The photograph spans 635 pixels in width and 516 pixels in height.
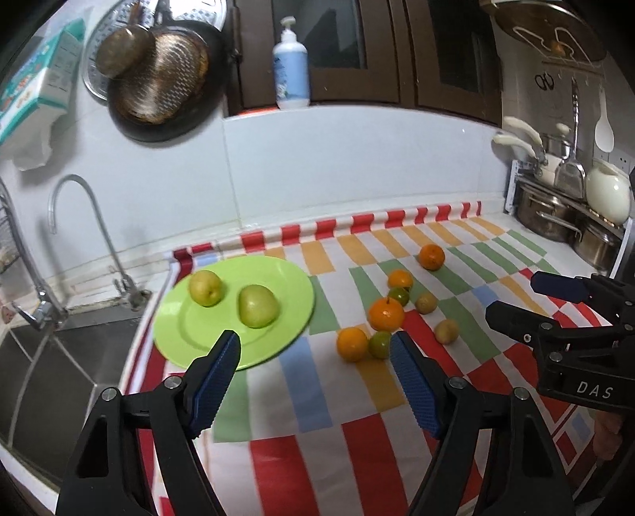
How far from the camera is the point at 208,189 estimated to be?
1.264 feet

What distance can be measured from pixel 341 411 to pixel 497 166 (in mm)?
699

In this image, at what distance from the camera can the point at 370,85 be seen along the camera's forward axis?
398mm

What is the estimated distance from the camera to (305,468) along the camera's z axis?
0.145m

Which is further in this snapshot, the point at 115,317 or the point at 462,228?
the point at 462,228

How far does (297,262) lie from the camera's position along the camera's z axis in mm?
401

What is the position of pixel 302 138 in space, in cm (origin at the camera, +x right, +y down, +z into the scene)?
(-2.2, -22.6, 37.7)

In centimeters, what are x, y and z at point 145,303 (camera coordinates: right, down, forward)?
(-30.2, 5.9, 35.6)

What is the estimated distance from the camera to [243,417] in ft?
0.610

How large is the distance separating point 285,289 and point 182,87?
0.344 meters

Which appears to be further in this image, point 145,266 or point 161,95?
point 145,266

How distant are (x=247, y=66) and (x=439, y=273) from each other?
50.6cm

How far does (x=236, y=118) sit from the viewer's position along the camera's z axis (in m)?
0.331

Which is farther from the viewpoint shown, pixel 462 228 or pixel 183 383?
pixel 462 228

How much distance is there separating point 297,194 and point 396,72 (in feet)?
1.222

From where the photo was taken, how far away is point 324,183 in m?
0.431

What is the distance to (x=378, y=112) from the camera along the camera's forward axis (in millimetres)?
375
